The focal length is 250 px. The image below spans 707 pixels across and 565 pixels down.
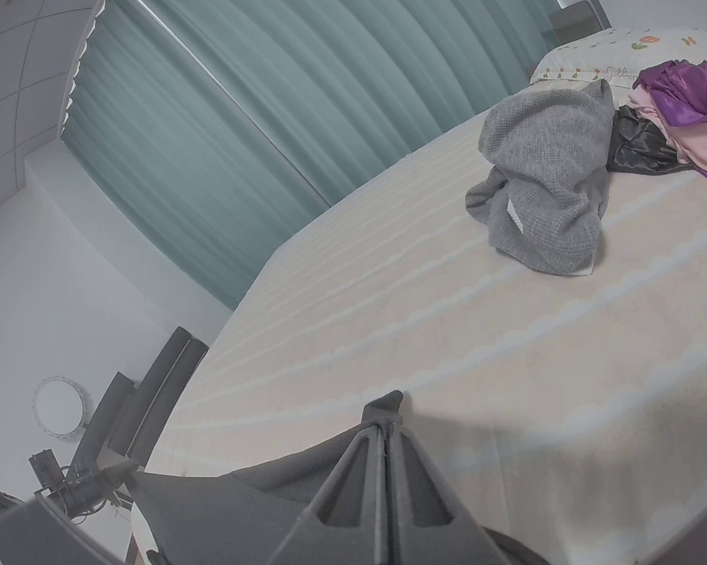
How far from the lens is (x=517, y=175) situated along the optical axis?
200 mm

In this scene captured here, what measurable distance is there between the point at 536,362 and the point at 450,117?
135.4 centimetres

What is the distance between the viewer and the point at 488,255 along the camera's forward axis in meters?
0.253

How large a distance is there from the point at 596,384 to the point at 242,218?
2024mm

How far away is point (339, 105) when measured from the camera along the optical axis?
1174mm

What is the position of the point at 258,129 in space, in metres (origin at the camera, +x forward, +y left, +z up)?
(1.350, 0.585, 0.922)

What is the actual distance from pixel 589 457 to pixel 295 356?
0.383 meters

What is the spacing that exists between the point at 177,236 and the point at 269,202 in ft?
3.662

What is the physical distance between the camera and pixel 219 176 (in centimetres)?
160.2

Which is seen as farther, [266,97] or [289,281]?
[266,97]

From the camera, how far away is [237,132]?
4.540 feet

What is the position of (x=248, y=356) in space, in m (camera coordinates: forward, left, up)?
(0.547, 0.246, -0.169)

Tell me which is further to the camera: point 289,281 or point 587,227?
point 289,281

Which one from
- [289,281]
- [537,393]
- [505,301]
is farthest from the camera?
[289,281]

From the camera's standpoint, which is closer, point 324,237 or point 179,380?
point 324,237

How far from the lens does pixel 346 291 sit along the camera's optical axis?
42.7 cm

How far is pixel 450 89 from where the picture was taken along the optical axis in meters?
1.009

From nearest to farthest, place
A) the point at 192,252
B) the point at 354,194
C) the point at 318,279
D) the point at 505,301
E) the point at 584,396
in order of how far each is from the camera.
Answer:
the point at 584,396
the point at 505,301
the point at 318,279
the point at 354,194
the point at 192,252

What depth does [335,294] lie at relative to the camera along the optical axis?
45.0 cm

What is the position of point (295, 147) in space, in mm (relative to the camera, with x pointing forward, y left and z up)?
(1367, 348, 787)

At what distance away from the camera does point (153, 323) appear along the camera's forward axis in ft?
6.356

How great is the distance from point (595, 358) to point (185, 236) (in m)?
2.589

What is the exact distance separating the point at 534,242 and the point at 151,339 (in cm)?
265.1
